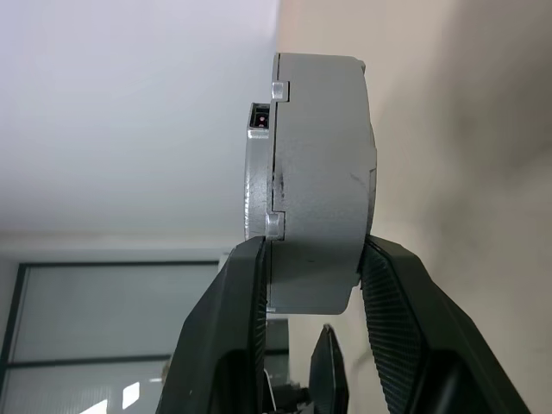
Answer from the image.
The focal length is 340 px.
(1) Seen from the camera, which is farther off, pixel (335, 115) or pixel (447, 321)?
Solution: pixel (335, 115)
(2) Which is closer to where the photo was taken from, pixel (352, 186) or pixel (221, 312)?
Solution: pixel (221, 312)
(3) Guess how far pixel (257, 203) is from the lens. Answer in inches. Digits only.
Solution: 3.7
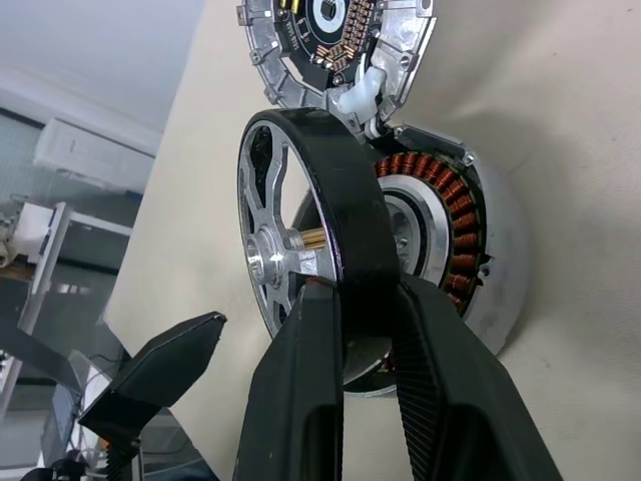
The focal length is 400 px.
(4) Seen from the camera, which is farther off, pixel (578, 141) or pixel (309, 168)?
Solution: pixel (578, 141)
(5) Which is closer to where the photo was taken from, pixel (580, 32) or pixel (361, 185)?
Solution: pixel (361, 185)
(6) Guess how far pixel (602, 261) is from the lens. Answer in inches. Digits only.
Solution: 4.0
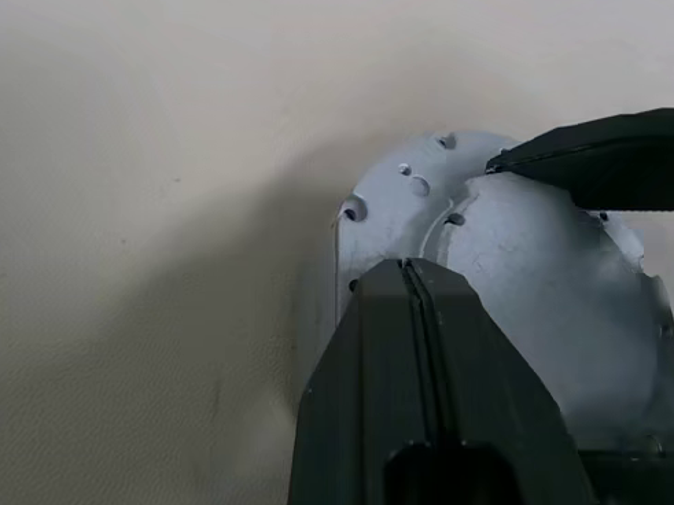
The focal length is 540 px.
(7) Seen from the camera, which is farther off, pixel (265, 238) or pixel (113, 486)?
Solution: pixel (265, 238)
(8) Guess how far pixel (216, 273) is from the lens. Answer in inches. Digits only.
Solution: 5.0
